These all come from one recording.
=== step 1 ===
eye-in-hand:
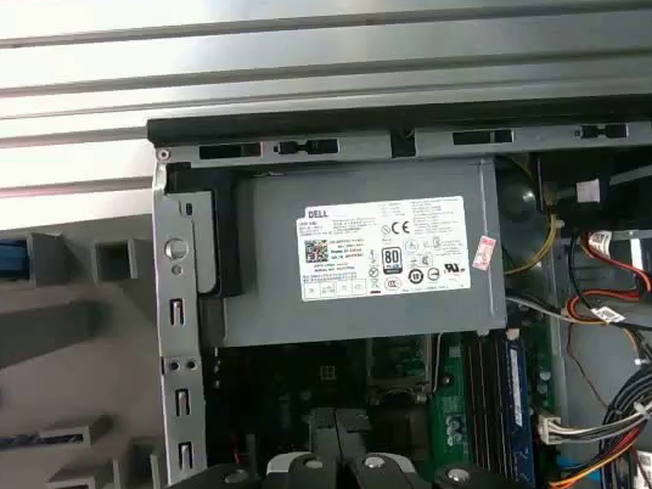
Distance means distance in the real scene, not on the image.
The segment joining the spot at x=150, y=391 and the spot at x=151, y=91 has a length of 23 centimetres.
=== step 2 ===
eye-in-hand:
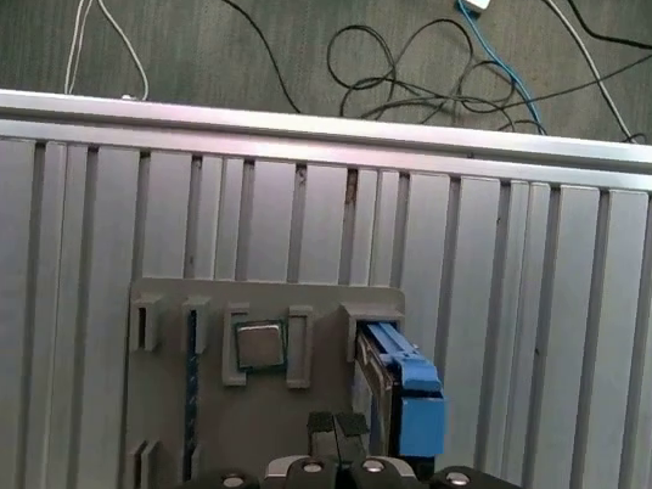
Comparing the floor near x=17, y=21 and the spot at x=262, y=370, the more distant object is the floor near x=17, y=21.
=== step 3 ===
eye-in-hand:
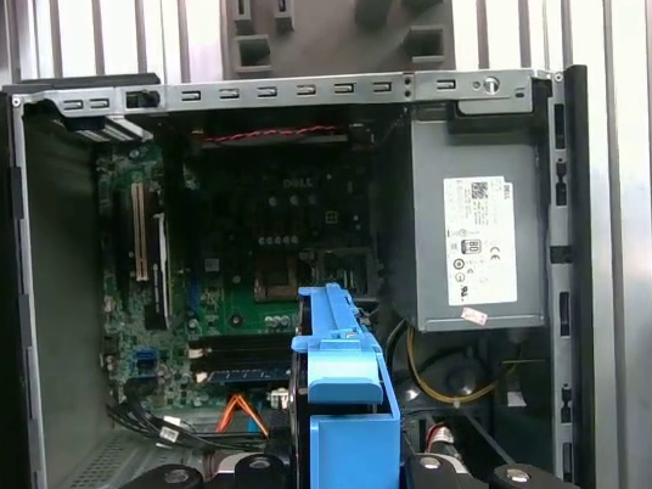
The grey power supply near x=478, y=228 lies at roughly 30 centimetres from the camera.
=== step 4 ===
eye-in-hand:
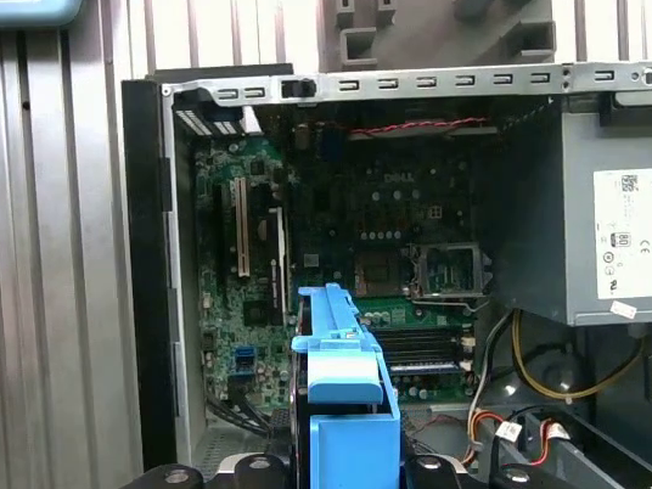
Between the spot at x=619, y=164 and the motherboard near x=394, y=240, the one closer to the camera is the spot at x=619, y=164.
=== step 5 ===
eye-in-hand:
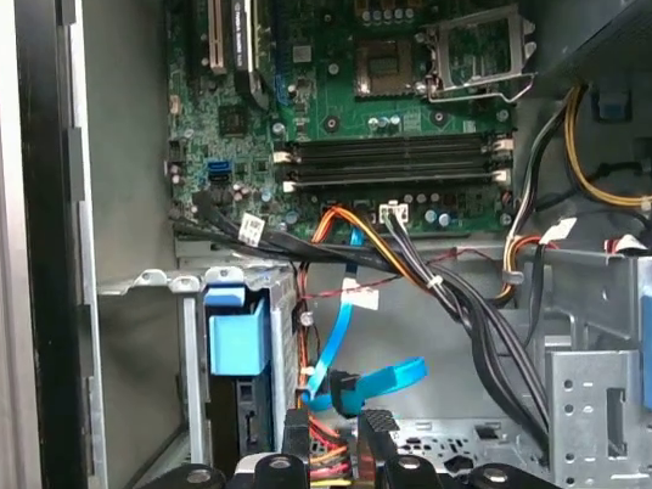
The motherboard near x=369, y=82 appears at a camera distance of 34 centimetres.
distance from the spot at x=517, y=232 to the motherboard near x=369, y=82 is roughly 14 centimetres
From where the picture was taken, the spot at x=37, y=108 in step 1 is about 37 centimetres away.
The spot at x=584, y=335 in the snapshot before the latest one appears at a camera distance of 46 centimetres.
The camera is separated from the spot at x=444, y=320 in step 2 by 38 centimetres.
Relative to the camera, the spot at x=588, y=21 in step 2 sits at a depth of 125 centimetres.
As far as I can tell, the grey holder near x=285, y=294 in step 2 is 36 centimetres from the camera.
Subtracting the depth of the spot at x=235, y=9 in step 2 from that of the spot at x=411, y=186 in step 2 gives -82 centimetres.
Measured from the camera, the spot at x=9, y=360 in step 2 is 36 centimetres away.
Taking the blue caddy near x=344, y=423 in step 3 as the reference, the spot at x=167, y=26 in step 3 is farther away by 33 centimetres.
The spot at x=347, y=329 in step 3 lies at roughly 15 centimetres from the camera.
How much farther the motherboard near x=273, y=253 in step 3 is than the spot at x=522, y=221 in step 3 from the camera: 13 centimetres.
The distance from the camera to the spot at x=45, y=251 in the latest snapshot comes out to 20 centimetres.
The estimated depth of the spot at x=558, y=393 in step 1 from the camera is 38 centimetres.
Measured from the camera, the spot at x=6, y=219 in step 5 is 38 centimetres away.
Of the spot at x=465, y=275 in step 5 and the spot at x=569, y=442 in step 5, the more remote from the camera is the spot at x=465, y=275 in step 5.
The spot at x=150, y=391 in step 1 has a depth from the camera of 36 centimetres.
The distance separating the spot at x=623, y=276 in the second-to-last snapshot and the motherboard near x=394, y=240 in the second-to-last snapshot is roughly 18 centimetres.
